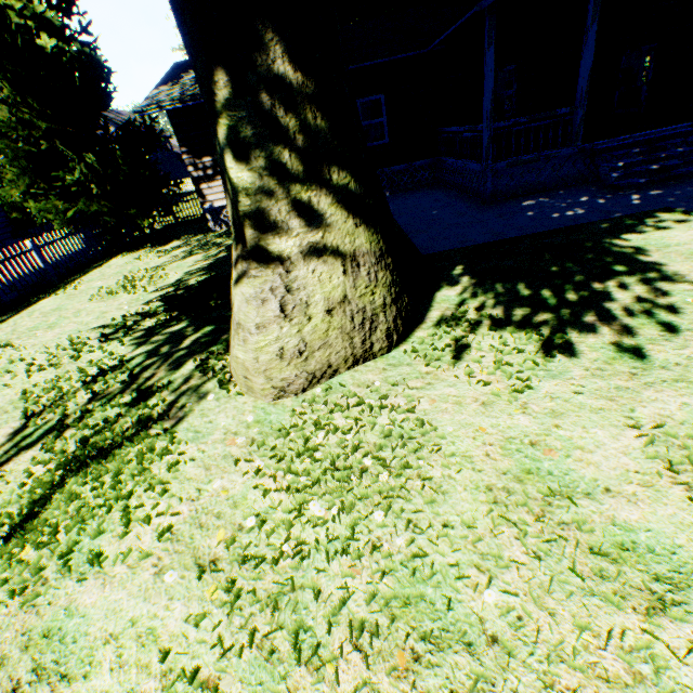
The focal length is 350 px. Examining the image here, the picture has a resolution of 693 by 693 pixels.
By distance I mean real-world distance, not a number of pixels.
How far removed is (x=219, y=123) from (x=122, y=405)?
3.72 m

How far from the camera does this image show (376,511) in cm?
274

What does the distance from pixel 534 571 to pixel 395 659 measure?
40.4 inches

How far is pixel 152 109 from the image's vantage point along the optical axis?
1185 cm

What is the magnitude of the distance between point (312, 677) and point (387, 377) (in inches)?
110

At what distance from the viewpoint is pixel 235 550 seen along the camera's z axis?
2.73m

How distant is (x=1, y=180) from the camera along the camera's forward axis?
42.0ft

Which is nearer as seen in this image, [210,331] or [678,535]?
[678,535]

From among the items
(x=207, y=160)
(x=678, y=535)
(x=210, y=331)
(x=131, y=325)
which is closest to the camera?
(x=678, y=535)

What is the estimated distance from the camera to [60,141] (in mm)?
12297

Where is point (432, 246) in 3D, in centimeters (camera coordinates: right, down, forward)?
(201, -234, 810)

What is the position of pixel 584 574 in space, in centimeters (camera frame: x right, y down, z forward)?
(150, 143, 218)

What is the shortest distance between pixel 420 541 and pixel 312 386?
2222 millimetres

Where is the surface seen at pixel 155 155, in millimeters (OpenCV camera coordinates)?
(-26923, -26923, 48812)

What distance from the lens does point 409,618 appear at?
2.15 meters

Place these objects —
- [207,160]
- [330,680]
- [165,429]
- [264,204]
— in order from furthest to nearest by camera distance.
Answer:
[207,160], [165,429], [264,204], [330,680]

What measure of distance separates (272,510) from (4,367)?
7066mm

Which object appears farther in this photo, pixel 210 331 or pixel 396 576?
pixel 210 331

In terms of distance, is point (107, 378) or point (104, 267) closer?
point (107, 378)

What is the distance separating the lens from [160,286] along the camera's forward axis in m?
9.44

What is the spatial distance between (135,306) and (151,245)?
27.8 ft

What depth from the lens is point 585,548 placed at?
7.55 feet

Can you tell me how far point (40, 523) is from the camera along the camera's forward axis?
3291 mm
